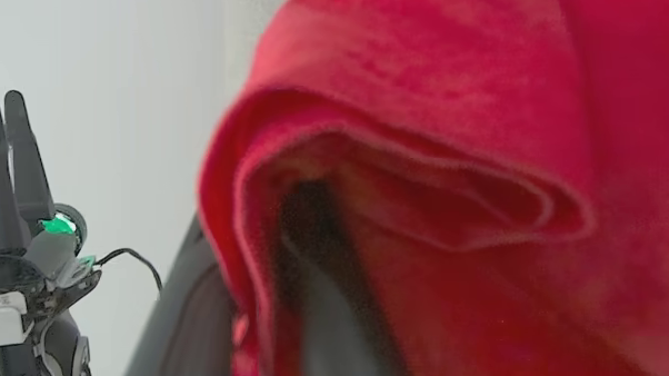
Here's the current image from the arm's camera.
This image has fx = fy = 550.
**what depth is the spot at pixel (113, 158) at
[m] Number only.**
0.863

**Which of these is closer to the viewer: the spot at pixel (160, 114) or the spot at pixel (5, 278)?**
spot at pixel (5, 278)

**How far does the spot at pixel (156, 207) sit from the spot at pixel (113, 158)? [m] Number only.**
0.108

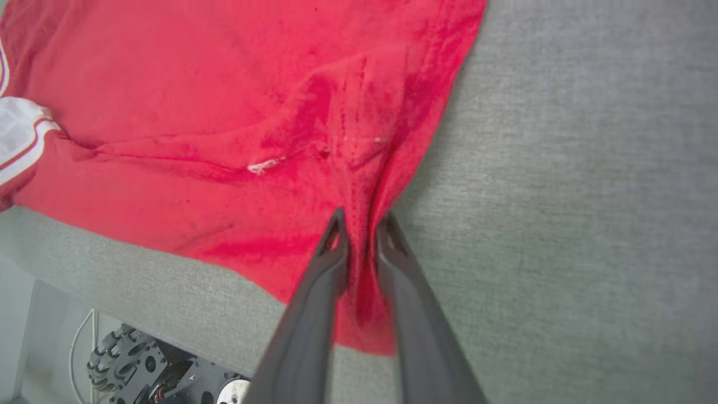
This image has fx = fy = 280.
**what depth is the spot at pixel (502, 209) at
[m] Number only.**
0.101

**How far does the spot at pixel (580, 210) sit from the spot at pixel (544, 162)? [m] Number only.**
0.020

